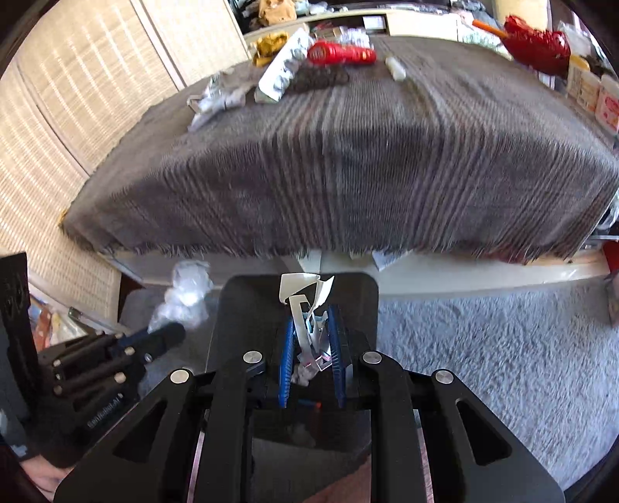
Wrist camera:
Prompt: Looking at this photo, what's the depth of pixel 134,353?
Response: ~11.0 cm

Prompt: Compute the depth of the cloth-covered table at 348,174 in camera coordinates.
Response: ~17.6 cm

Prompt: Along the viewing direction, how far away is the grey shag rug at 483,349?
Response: ~34.8 cm

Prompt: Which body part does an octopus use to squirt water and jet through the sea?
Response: An octopus uses its siphon to squirt water and jet through the sea.

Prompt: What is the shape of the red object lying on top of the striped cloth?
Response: Roughly cylindrical

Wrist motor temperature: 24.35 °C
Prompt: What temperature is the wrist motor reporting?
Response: The wrist motor is reporting 24.35 °C.

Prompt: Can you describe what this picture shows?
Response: A black gripper with blue-edged fingers holds a crumpled white and silver scrap over a dark container, in front of a surface draped with a grey striped cloth and cluttered with various items.

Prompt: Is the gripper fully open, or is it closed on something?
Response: The gripper is closed on a crumpled white and silver scrap.

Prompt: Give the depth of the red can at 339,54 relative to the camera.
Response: ~17.9 cm

